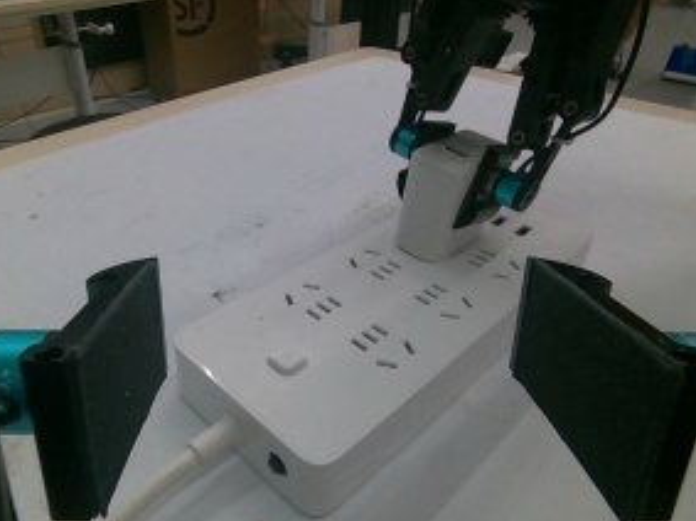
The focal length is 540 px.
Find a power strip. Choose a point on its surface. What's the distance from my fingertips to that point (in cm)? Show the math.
Where the fingertips would meet: pixel (338, 322), depth ≈ 11.4 cm
Power strip: pixel (338, 355), depth ≈ 20.7 cm
Ahead = object depth − fingertip depth = 20.7 − 11.4 = 9.3 cm
Right of the fingertips ≈ 0.8 cm
Down from the fingertips ≈ 1.9 cm
Straight-line distance = √(ahead² + right² + down²) = √(9.3² + 0.8² + 1.9²) = 9.5 cm
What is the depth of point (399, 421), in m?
0.192
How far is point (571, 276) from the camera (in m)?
0.094
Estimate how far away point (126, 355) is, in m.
0.089
